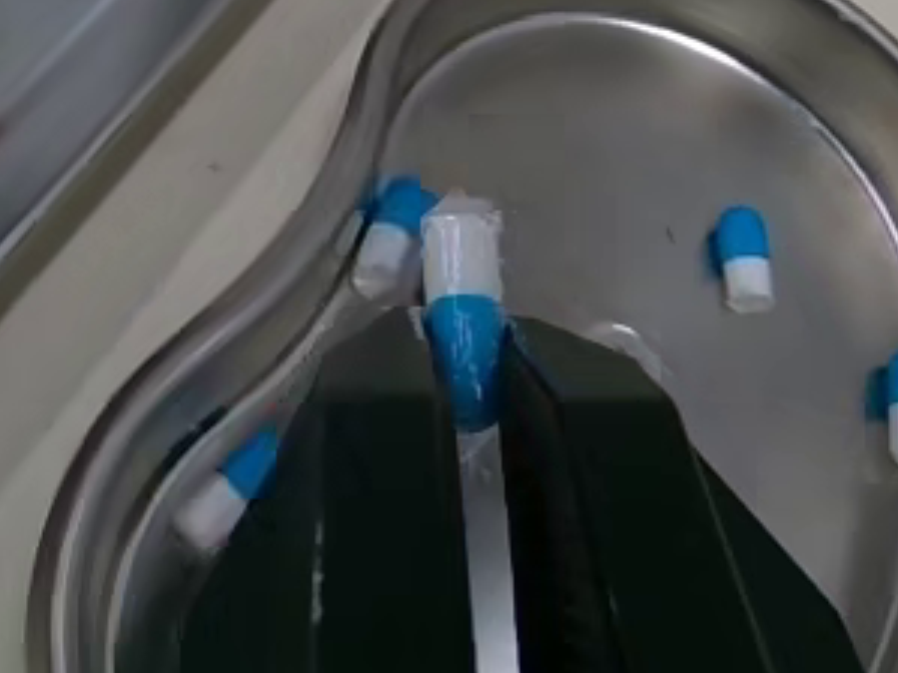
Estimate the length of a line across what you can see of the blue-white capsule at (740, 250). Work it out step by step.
True size ≈ 1.8 cm
Endpoints: (736, 207), (748, 312)
Size in the image = sqrt((748 - 736)^2 + (312 - 207)^2) = 106 px
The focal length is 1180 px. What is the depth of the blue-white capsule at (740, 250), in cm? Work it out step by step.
Depth = focal length * true size / size in the image = 1180 * 1.8 / 106 = 20.0 cm
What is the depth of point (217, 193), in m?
0.19
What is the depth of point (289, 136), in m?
0.20
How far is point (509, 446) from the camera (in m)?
0.09
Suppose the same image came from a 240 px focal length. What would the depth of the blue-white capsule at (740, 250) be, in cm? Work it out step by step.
Depth = focal length * true size / size in the image = 240 * 1.8 / 106 = 4.1 cm
